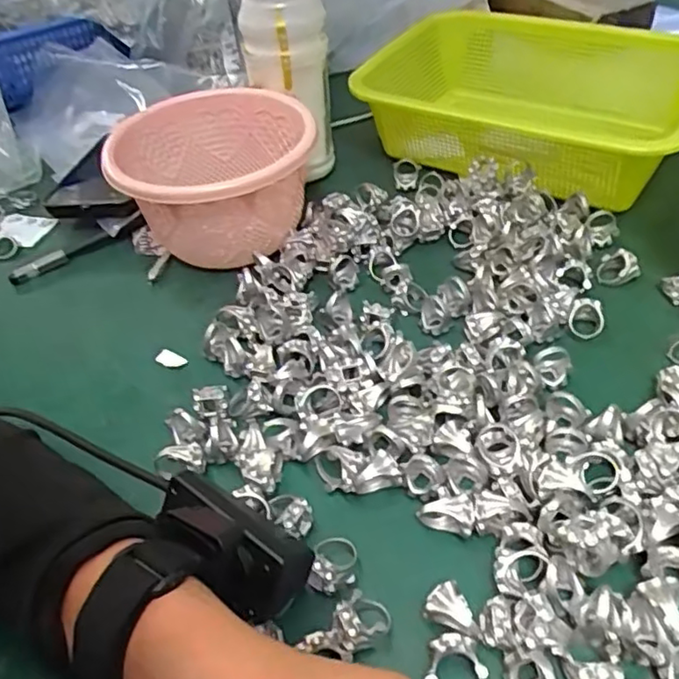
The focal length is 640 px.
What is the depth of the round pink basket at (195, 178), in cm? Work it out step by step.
Opposite edges: (102, 173), (305, 173)
Physical size ≈ 14.8 cm
Size in pixels = 305 - 102 = 203 px
Depth = focal length · physical size / size in pixels = 640 · 14.8 / 203 = 46.7 cm
